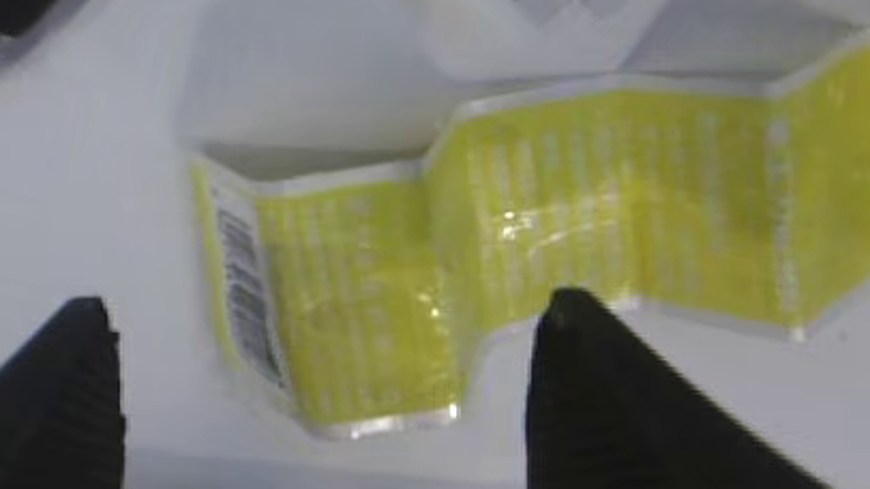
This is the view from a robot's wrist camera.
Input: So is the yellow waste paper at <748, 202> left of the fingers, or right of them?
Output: right
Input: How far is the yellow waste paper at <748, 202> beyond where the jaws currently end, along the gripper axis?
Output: 2.4 centimeters
